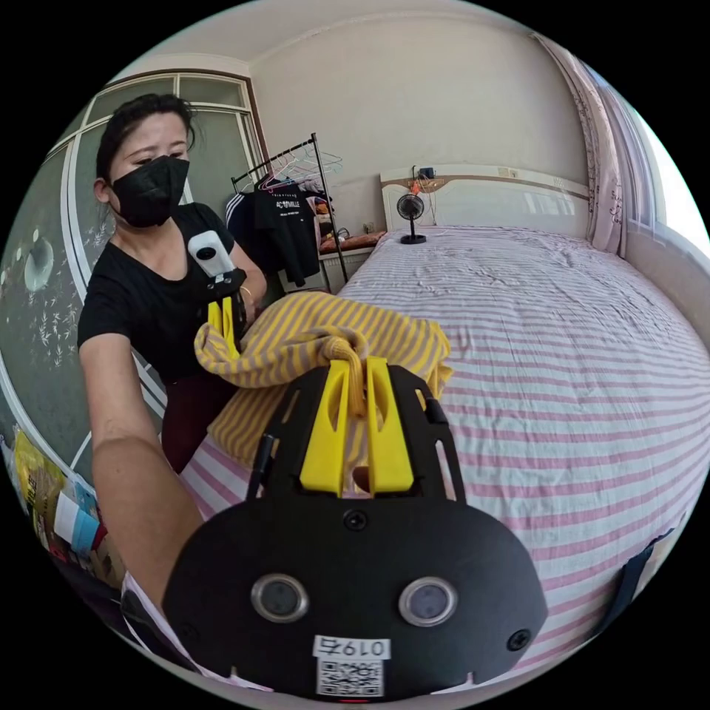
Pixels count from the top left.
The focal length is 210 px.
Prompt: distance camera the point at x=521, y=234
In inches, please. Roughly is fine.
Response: 59 inches, roughly.

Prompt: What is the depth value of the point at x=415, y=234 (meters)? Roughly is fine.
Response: The depth is 1.88 meters.

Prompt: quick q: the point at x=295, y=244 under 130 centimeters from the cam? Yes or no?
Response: No

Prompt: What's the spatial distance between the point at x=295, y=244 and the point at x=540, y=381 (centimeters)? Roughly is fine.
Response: Best guess: 213 centimeters.

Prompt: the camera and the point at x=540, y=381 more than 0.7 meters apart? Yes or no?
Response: No

